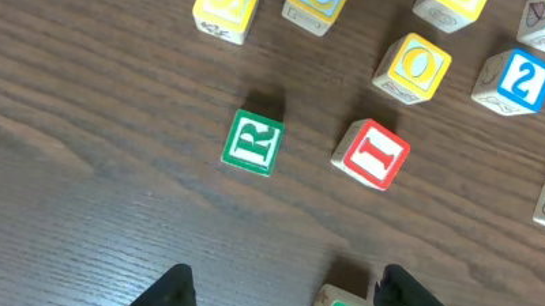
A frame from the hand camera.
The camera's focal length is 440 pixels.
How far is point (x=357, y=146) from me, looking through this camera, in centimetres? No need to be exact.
It's roughly 24 cm from the lens.
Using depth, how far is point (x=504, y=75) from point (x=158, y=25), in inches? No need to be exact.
Around 8 in, point to point.
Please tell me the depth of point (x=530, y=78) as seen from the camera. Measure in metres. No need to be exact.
Roughly 0.25 m from the viewpoint.
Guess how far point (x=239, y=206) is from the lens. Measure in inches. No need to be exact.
Estimated at 11 in.
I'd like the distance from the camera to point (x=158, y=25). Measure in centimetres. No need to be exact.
26 cm, roughly.
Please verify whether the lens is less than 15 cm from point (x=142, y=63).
No.
